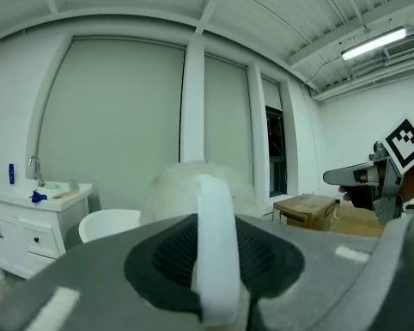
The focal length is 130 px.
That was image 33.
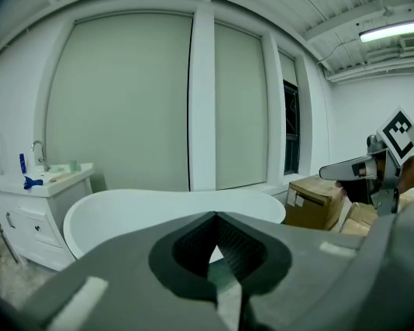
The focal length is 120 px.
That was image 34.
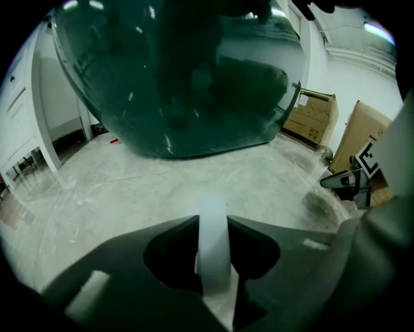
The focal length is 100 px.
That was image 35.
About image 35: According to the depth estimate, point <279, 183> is 0.24 metres from the camera.
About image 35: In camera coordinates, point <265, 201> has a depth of 0.19 metres.
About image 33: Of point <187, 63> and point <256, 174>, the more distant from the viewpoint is point <256, 174>.
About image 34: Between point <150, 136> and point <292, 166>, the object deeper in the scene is point <292, 166>.
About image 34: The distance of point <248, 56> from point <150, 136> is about 1.46 metres.
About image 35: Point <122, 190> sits 0.17 metres from the camera.
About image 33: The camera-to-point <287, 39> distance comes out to 1.19 metres.
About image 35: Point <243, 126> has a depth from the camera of 0.27 metres.
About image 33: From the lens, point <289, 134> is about 1.95 metres away.
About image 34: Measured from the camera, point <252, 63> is 1.07 metres away.
